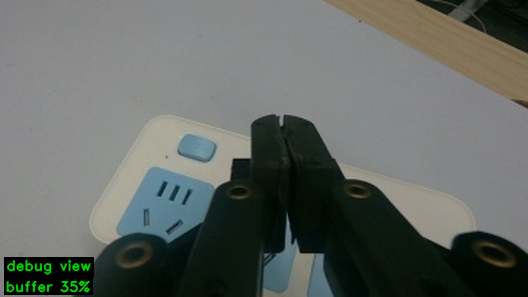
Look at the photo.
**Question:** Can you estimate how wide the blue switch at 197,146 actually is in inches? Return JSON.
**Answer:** {"estimate_in": 0.5}

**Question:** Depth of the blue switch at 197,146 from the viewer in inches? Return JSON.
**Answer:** {"estimate_in": 6.2}

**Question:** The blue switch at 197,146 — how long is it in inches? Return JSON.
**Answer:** {"estimate_in": 0.7}

